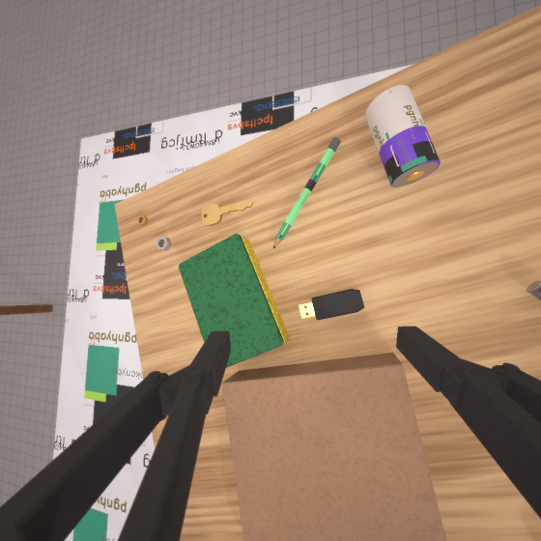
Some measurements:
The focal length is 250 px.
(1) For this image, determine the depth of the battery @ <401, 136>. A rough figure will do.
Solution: 171mm
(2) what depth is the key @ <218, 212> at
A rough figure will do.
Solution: 240mm
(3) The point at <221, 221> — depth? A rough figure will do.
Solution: 242mm
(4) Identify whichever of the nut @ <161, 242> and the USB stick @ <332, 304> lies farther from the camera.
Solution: the nut
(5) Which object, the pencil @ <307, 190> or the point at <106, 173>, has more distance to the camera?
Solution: the point at <106, 173>
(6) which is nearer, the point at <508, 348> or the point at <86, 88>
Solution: the point at <508, 348>
